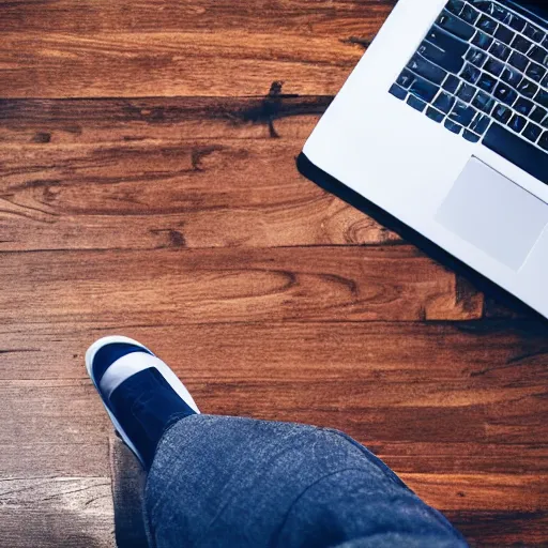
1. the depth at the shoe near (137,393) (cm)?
136.2 cm.
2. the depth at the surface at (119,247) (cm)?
129.7 cm.
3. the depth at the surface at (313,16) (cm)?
129.1 cm.
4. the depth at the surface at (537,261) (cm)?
115.6 cm.
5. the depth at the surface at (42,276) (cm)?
129.6 cm.
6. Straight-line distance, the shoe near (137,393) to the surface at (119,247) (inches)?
9.1 in.
